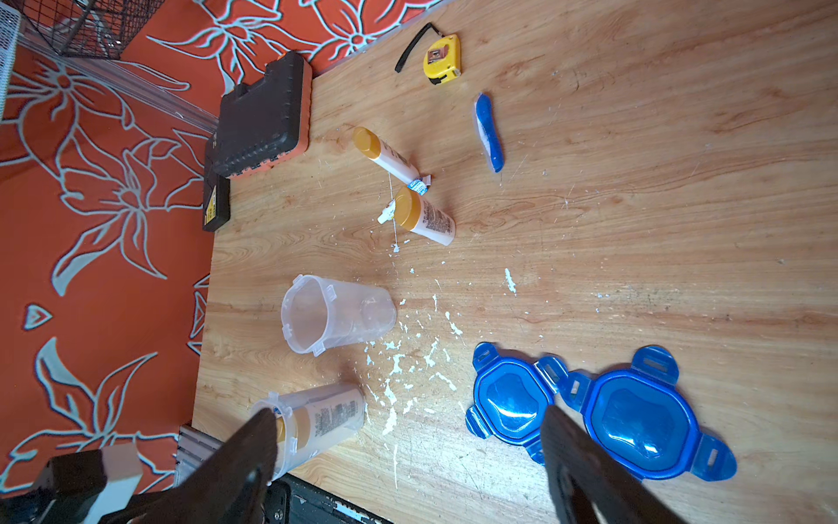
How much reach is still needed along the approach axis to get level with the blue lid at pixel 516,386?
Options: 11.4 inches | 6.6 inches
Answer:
6.6 inches
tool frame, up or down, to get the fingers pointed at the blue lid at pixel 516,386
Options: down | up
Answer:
down
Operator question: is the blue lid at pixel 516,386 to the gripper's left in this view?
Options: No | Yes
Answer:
No
